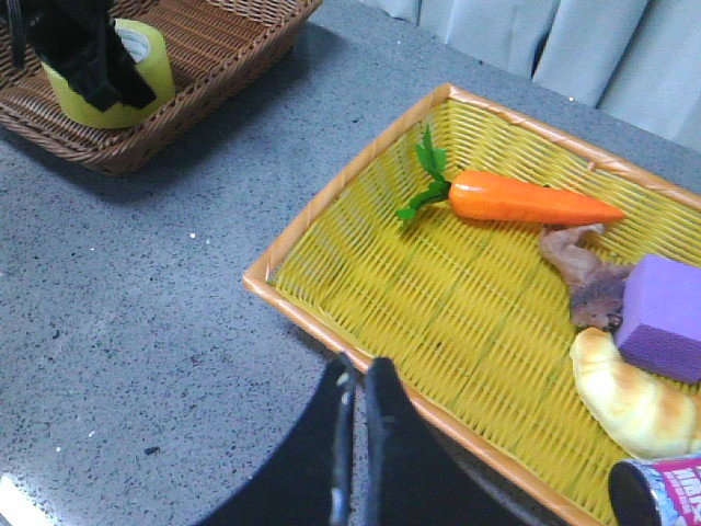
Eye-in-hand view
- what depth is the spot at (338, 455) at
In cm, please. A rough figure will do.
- 8 cm
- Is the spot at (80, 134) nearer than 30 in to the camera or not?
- yep
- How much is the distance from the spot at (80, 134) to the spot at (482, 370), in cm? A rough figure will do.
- 41 cm
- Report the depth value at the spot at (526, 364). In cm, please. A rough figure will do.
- 40 cm
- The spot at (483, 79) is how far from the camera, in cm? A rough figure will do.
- 62 cm
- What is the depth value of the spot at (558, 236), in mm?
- 438 mm
